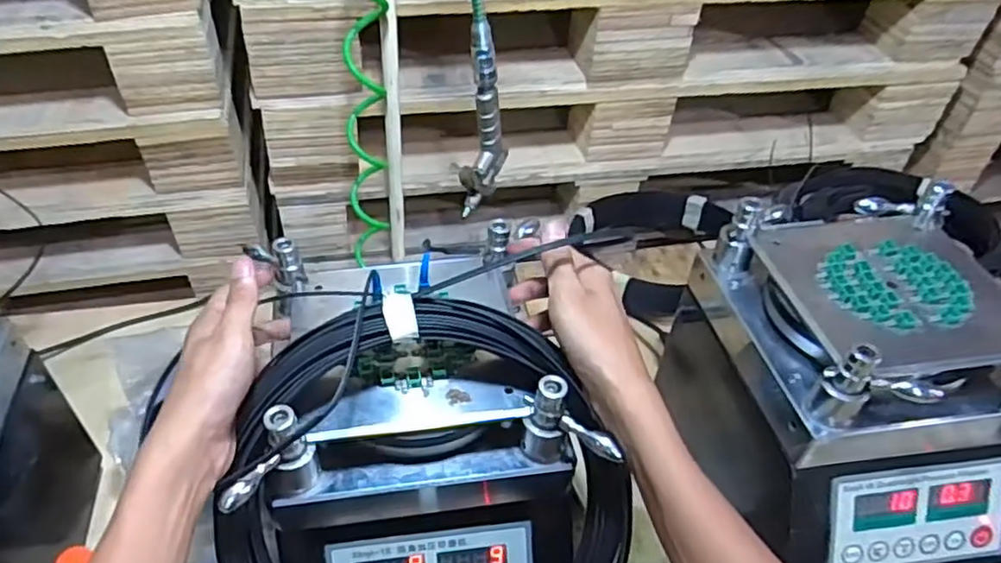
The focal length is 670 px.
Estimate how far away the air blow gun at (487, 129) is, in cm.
65.7
